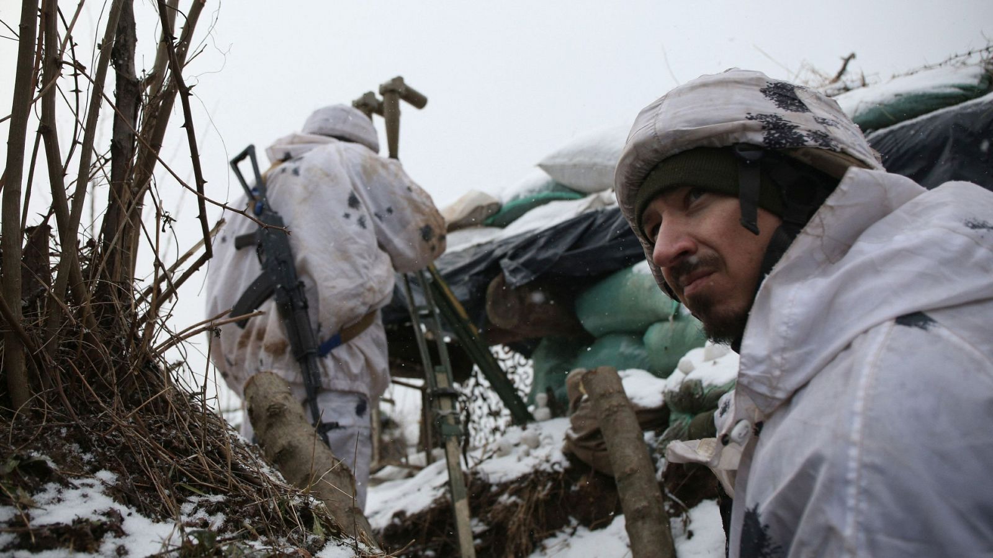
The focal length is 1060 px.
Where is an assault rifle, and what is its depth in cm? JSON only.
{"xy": [279, 282], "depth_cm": 307.1}
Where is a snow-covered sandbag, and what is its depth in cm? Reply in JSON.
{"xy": [558, 212], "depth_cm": 451.6}
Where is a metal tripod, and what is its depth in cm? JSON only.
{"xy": [441, 401], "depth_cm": 334.5}
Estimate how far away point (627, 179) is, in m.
2.088
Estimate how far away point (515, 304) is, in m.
3.992
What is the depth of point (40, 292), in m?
1.822
